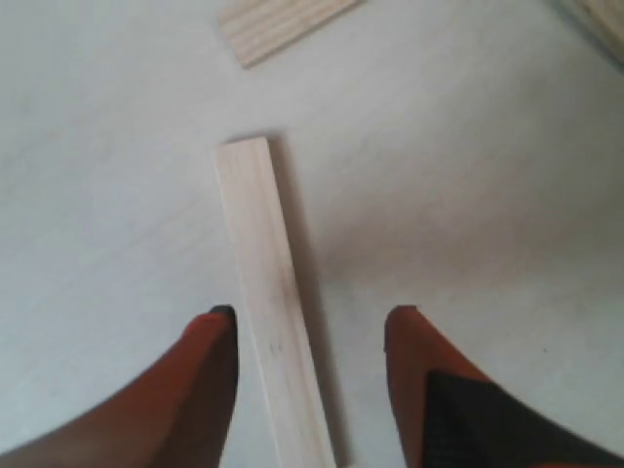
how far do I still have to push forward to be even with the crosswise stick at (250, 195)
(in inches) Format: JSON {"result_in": 1.7}
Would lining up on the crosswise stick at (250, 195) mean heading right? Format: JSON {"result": false}
